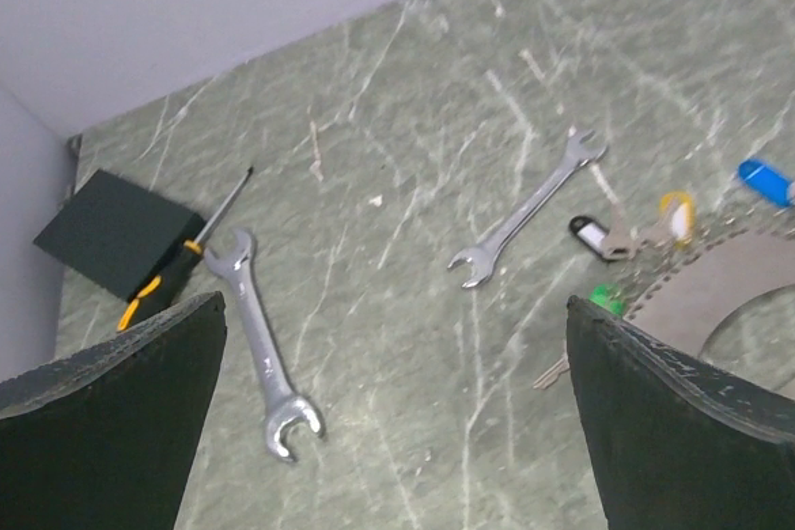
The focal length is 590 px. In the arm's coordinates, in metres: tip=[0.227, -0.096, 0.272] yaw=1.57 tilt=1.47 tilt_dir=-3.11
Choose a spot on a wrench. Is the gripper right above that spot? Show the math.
Wrench: pixel (481, 253)
Going straight down, the gripper lands at: (515, 489)
Offset right in the picture ~ -0.012 m
Offset up in the picture ~ 0.172 m
Picture right, in the arm's axes = (cos(yaw), sin(yaw)) = (cos(1.57), sin(1.57)) = (0.001, 1.000)
Picture up, in the arm's axes = (-sin(yaw), cos(yaw)) = (-1.000, 0.001)
Move = offset right * picture right + offset up * picture up = -0.012 * (0.001, 1.000) + 0.172 * (-1.000, 0.001) = (-0.172, -0.012) m
New position = tip + move = (0.227, -0.096) + (-0.172, -0.012) = (0.055, -0.108) m
Length of the move = sqrt((-0.172)**2 + (-0.012)**2) = 0.172 m
Lined up (within 0.02 m)? 0.172 >= 0.02, so no
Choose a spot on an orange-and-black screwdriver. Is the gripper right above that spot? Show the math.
Orange-and-black screwdriver: pixel (162, 290)
Going straight down, the gripper lands at: (515, 489)
Offset right in the picture ~ -0.290 m
Offset up in the picture ~ 0.167 m
Picture right, in the arm's axes = (cos(yaw), sin(yaw)) = (cos(1.57), sin(1.57)) = (0.001, 1.000)
Picture up, in the arm's axes = (-sin(yaw), cos(yaw)) = (-1.000, 0.001)
Move = offset right * picture right + offset up * picture up = -0.290 * (0.001, 1.000) + 0.167 * (-1.000, 0.001) = (-0.167, -0.290) m
New position = tip + move = (0.227, -0.096) + (-0.167, -0.290) = (0.060, -0.386) m
Length of the move = sqrt((-0.167)**2 + (-0.290)**2) = 0.335 m
Lined up (within 0.02 m)? 0.335 >= 0.02, so no
